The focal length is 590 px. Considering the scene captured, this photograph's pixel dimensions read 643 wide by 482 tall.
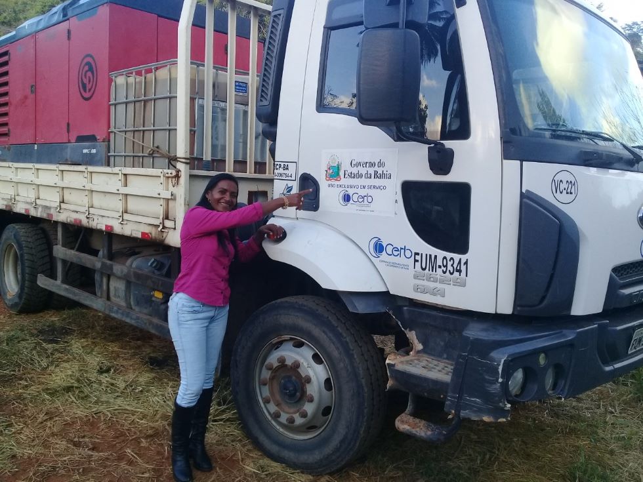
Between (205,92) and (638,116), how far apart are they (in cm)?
259

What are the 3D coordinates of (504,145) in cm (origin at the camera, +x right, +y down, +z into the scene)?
(78, -40, 249)

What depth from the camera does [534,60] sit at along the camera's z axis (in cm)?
270

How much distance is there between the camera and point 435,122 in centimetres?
271

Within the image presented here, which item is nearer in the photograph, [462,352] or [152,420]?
[462,352]

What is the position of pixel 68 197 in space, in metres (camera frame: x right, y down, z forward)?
(-2.14, -0.37, 4.96)

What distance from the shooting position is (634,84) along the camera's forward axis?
3342 millimetres

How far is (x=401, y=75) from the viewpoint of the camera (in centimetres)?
240

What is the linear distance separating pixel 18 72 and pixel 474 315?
6.12m

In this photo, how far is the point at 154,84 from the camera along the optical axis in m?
4.28

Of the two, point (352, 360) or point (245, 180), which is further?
point (245, 180)

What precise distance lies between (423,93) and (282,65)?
1048 millimetres

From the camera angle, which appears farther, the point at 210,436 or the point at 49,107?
the point at 49,107

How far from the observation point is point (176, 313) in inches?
120

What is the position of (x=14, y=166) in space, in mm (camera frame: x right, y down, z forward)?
(-3047, -741, 5805)

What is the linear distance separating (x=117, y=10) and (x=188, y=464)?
13.0ft

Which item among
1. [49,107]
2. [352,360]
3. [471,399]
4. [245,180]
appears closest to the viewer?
[471,399]

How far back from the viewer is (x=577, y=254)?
2525mm

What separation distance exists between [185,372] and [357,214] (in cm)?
122

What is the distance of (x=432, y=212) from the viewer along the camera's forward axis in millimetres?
2734

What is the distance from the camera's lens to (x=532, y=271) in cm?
249

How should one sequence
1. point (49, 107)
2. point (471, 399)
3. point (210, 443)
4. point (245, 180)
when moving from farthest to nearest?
1. point (49, 107)
2. point (245, 180)
3. point (210, 443)
4. point (471, 399)

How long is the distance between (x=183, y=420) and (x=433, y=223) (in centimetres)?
164
